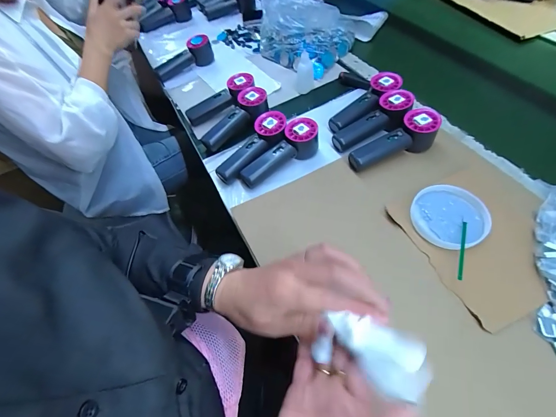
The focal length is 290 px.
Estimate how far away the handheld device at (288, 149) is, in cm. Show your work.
Edge pixels: (315, 121), (250, 188)
True span ≈ 16.2 cm
Apparent span = √((315 − 250)² + (188 − 121)²) = 93 px
Distance from the camera = focal length × true span / apparent span = 290 × 16.2 / 93 = 50.5 cm
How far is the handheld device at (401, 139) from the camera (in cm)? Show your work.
Edge pixels: (356, 172), (438, 113)
True span ≈ 17.4 cm
Apparent span = √((438 − 356)² + (172 − 113)²) = 101 px
Distance from the camera = focal length × true span / apparent span = 290 × 17.4 / 101 = 50.0 cm
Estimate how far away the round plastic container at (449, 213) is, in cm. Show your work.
Edge pixels: (410, 217), (491, 217)
True span ≈ 11.7 cm
Apparent span = 491 − 410 = 81 px
Distance from the camera = focal length × true span / apparent span = 290 × 11.7 / 81 = 41.9 cm
